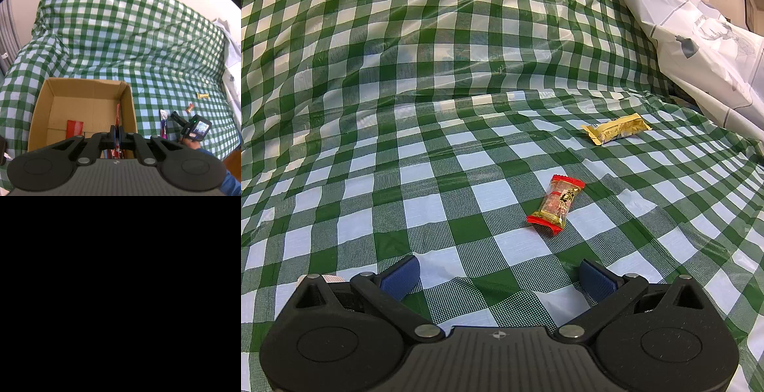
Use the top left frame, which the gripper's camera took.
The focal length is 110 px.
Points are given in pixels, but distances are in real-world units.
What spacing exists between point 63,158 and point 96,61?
1.776 ft

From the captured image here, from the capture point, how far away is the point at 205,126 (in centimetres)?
30.1

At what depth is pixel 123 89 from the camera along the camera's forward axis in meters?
0.37

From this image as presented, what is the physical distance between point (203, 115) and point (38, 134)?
764 mm

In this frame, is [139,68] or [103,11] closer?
[103,11]

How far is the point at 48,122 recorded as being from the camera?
33.0 centimetres

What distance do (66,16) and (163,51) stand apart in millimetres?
522

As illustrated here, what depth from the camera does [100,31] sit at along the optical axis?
447mm

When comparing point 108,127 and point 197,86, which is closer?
point 108,127

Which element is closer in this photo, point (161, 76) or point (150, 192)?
point (150, 192)

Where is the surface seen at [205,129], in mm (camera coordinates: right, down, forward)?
(319, 103, 302)

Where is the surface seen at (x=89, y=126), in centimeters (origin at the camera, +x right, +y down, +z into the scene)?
(-9.3, 8.5, 36.0)

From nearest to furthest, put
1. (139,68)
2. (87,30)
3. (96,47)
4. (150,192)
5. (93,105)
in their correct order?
(150,192) → (93,105) → (87,30) → (96,47) → (139,68)

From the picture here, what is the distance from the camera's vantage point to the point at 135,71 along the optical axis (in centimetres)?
57.2

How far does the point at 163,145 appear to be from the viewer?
0.07 m

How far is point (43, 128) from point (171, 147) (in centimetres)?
35.2

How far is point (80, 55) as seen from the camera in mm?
528

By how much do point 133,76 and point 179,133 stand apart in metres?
0.35

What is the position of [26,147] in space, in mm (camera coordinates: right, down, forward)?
(-251, 130, 213)

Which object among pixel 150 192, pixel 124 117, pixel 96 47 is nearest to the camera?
pixel 150 192

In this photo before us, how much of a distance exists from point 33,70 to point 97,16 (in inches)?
13.98

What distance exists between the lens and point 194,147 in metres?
0.31

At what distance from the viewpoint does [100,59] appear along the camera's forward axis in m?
0.54
